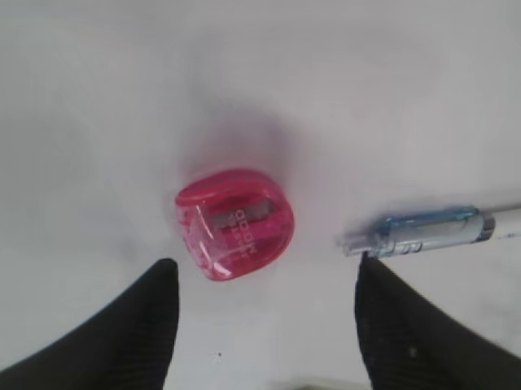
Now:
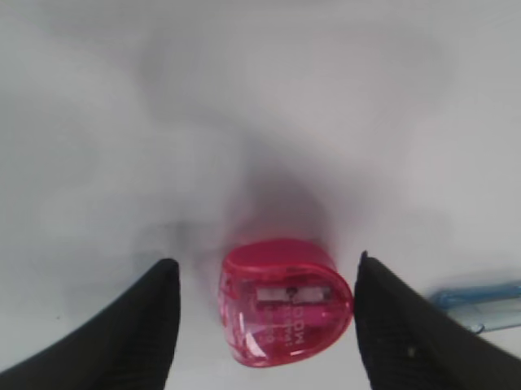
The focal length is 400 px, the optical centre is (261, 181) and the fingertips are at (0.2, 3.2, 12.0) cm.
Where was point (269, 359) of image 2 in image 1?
[232, 272]
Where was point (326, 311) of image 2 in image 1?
[272, 222]
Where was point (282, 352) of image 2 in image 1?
[241, 264]
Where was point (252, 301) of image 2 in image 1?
[209, 224]
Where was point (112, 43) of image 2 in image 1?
out of view
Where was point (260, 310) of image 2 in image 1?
[216, 232]
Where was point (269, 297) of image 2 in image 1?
[221, 219]
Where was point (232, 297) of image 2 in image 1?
[192, 226]
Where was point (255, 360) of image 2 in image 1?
[220, 275]
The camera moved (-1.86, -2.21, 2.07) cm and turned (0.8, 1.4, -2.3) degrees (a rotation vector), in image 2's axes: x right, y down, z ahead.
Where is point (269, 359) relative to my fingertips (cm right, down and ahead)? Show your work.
In image 1: (232, 272)
Lens distortion: small
Without the rotation = (232, 272) rotated by (-0.8, -1.4, 2.3) degrees = (218, 277)
Shift in y = 277 - 359 = -82 px
Pixels from centre = 277 - 181 = 96 px
Depth = (focal length × move down - pixels from centre × move ahead) / shift = (400 × (-2.21) - 96 × 2.07) / (-82) = (-884 - 198.72) / (-82) = -1082.72 / (-82) = 13.2 cm
Right of the camera = (x - centre x) × depth / focal length = (269 - 261) × 13.2 / 400 = 0.3 cm
Down from the camera = (y - centre y) × depth / focal length = (359 - 181) × 13.2 / 400 = 5.9 cm
From the fingertips = (right, down, depth) - fingertips = (0.3, 5.9, 13.2) - (0.2, 3.2, 12.0) = (0.1, 2.7, 1.2) cm
Would the fingertips close on that exact spot? no
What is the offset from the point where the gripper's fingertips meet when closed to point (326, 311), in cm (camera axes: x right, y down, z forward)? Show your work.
In image 1: (272, 222)
Lens distortion: small
Without the rotation = (272, 222) rotated by (-0.8, -1.4, 2.3) degrees = (260, 228)
Shift in y = 228 - 311 = -83 px
Pixels from centre = 228 - 181 = 47 px
Depth = (focal length × move down - pixels from centre × move ahead) / shift = (400 × (-2.21) - 47 × 2.07) / (-83) = (-884 - 97.29) / (-83) = -981.29 / (-83) = 11.8 cm
Right of the camera = (x - centre x) × depth / focal length = (326 - 261) × 11.8 / 400 = 1.9 cm
Down from the camera = (y - centre y) × depth / focal length = (311 - 181) × 11.8 / 400 = 3.8 cm
From the fingertips = (right, down, depth) - fingertips = (1.9, 3.8, 11.8) - (0.2, 3.2, 12.0) = (1.7, 0.6, -0.2) cm
Would the fingertips close on that exact spot? yes
